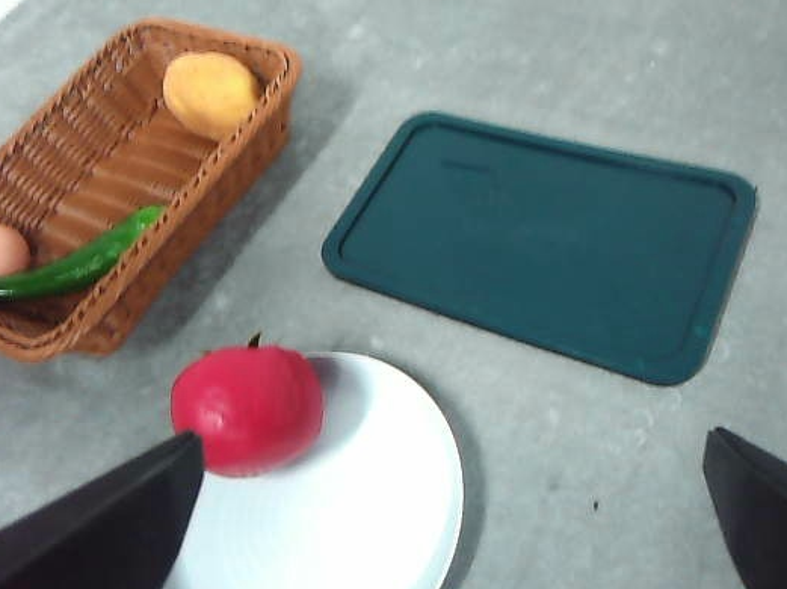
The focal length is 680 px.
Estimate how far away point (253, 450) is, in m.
0.358
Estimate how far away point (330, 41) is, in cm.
62.0
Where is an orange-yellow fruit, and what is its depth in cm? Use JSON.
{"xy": [210, 92], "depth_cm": 50.6}
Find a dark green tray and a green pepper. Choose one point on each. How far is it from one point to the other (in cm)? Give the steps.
Dark green tray: pixel (547, 243), depth: about 45.6 cm
Green pepper: pixel (64, 268), depth: about 47.3 cm
Gap across the image: about 33.2 cm
Depth gap = 47.3 - 45.6 = 1.7 cm
Straight-line distance = sqrt(gap across the image^2 + depth gap^2) = sqrt(33.2^2 + 1.7^2) = 33.2 cm
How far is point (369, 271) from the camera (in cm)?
46.7
